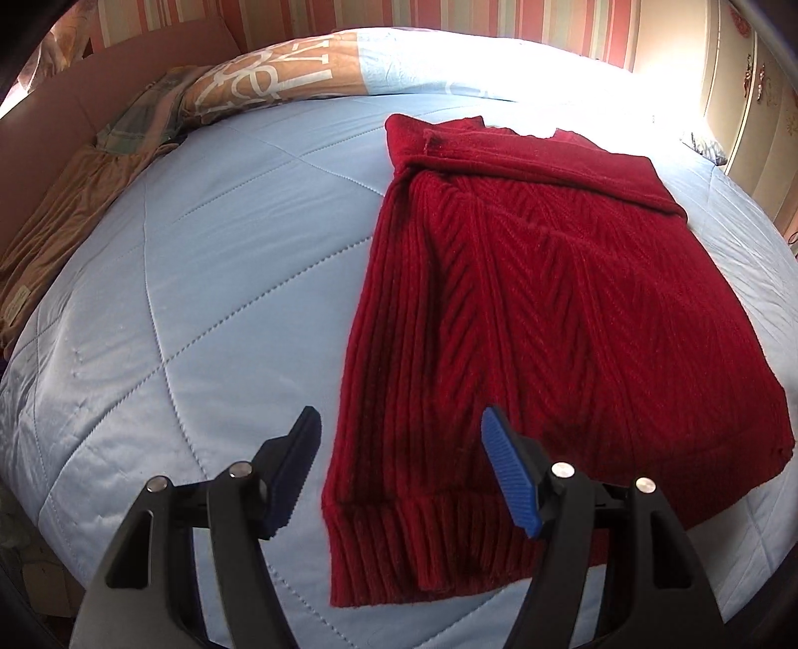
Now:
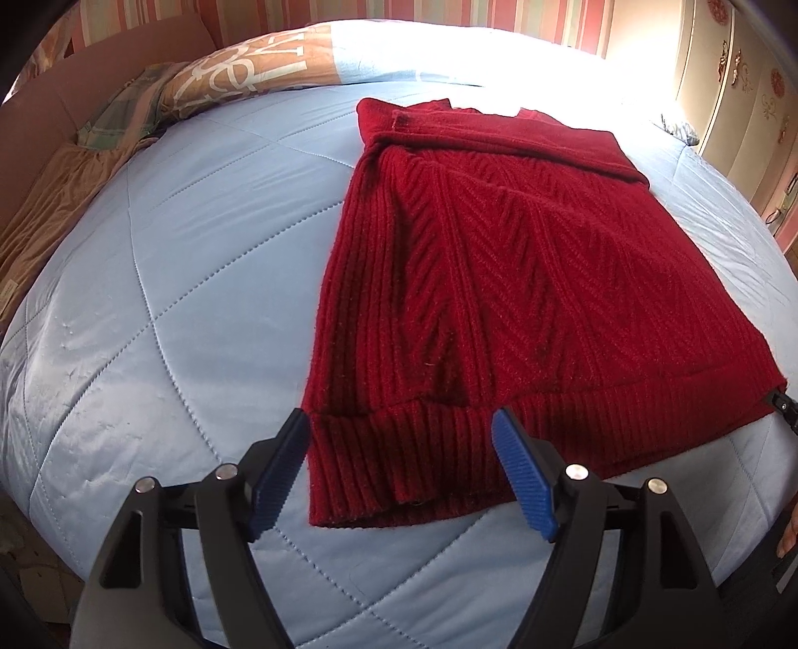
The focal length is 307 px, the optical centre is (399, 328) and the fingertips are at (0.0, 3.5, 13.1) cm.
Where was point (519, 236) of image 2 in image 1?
[562, 290]
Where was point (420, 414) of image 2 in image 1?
[449, 505]
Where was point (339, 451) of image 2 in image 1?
[363, 540]
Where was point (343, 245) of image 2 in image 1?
[372, 301]
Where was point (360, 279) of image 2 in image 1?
[390, 345]
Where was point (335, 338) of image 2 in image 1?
[361, 420]
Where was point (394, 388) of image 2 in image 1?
[423, 478]
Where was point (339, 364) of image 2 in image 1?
[365, 450]
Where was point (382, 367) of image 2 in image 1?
[411, 455]
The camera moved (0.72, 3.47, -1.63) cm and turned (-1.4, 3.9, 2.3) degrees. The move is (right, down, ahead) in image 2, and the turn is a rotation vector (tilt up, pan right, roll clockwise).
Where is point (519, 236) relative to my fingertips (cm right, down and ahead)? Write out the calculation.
Match in image 1: (562, 290)
Lens distortion: too large to triangulate
Estimated depth ≈ 21.4 cm
Right of the camera ≈ 9.1 cm
Down from the camera ≈ -7.0 cm
Offset = (right, down, depth) − fingertips = (9.1, -7.0, 21.4) − (0.0, 3.5, 13.1) = (9.1, -10.5, 8.3) cm
Between the fingers? no
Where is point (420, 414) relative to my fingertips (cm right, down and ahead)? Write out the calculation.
Match in image 1: (449, 505)
Lens distortion: too large to triangulate
Estimated depth ≈ 13.7 cm
Right of the camera = (x − centre x) × depth ÷ focal length = (420 − 399) × 13.7 ÷ 307 = 0.9 cm
Down from the camera = (y − centre y) × depth ÷ focal length = (414 − 328) × 13.7 ÷ 307 = 3.8 cm
Offset = (right, down, depth) − fingertips = (0.9, 3.8, 13.7) − (0.0, 3.5, 13.1) = (0.9, 0.3, 0.6) cm
Between the fingers? yes
